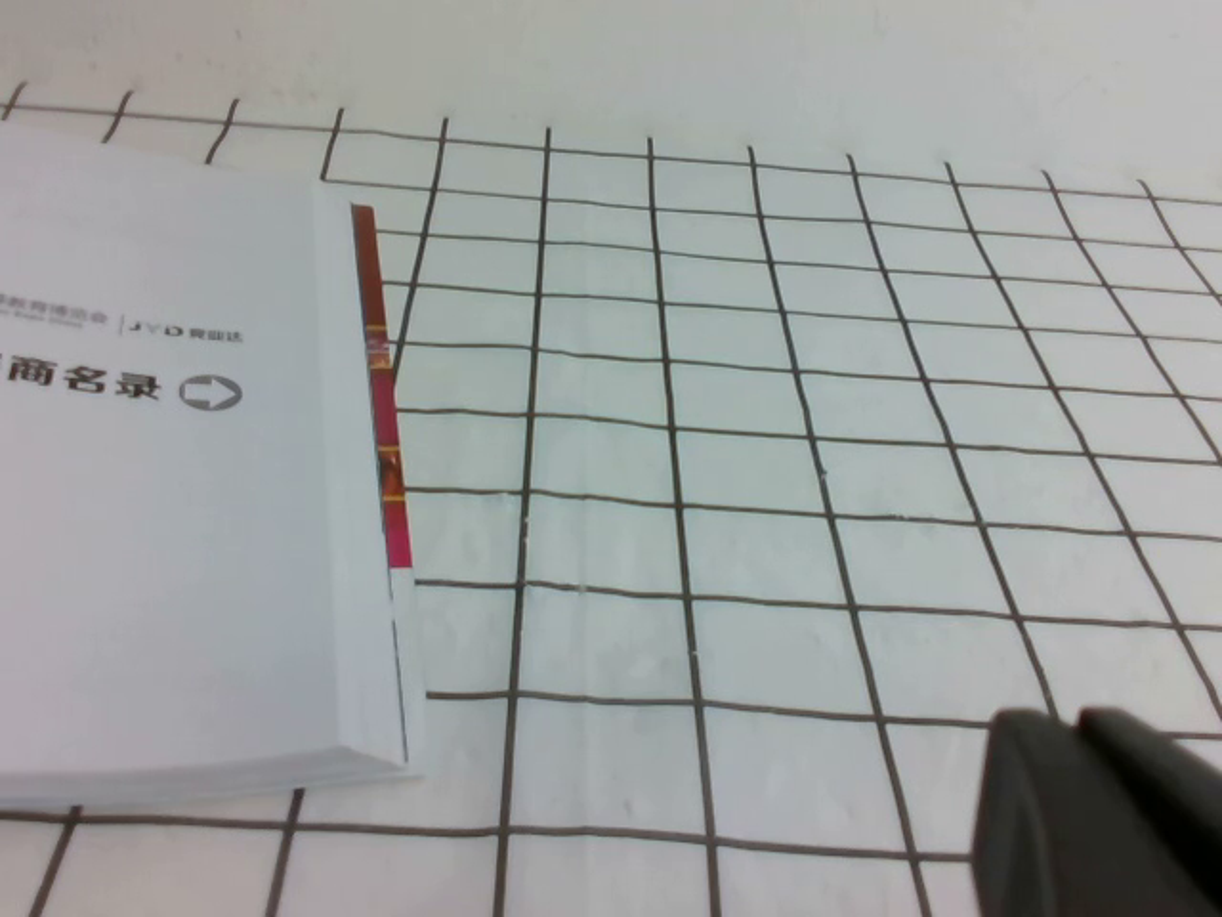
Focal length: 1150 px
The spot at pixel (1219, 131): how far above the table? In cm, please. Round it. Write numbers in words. Three centimetres
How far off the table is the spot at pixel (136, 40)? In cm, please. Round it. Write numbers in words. Two centimetres
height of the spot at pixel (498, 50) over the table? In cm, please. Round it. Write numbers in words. Three centimetres
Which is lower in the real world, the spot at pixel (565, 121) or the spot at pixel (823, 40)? The spot at pixel (565, 121)
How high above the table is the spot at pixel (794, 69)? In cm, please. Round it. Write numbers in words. Four centimetres
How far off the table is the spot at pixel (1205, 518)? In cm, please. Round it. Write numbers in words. Zero centimetres
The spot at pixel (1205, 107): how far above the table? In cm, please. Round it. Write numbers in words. Four centimetres
